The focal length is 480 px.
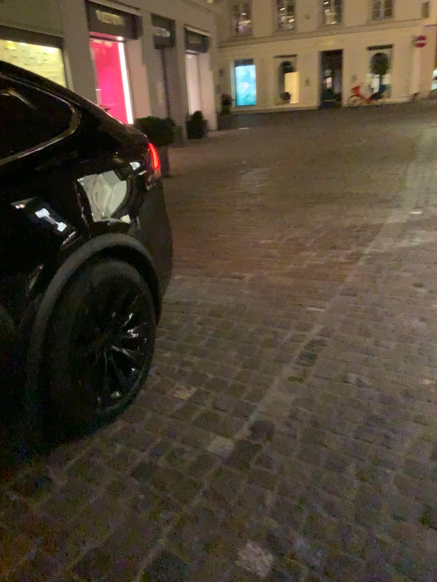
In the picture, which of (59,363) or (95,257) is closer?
(59,363)

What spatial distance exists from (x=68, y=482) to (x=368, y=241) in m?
3.29

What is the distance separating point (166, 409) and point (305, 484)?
743mm

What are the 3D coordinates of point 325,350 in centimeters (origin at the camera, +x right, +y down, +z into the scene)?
(58, 35, 261)

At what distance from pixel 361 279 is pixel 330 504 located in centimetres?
208

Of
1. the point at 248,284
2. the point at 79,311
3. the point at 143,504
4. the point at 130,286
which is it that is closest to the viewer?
the point at 143,504

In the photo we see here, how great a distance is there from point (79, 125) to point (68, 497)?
153 centimetres

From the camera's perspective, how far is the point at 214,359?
8.52ft

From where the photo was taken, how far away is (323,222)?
4859 mm

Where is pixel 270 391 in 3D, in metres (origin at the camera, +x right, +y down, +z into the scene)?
(0.25, 0.51, 2.30)

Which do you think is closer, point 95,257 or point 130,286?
point 95,257

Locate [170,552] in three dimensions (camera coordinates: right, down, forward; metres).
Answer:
(-0.15, 0.85, 1.54)

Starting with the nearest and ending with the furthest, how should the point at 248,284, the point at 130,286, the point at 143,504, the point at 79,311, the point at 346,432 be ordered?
the point at 143,504 < the point at 79,311 < the point at 346,432 < the point at 130,286 < the point at 248,284

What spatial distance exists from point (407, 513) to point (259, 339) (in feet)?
4.29

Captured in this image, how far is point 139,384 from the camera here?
7.64 ft

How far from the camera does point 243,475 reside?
1812mm

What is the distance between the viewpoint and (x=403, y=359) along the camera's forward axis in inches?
96.9

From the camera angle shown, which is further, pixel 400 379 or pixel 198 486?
pixel 400 379

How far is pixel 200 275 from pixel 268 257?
63 cm

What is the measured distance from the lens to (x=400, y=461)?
1819mm

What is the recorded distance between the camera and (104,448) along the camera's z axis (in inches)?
78.9

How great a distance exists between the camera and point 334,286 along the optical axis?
339 centimetres

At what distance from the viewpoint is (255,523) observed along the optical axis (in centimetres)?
161
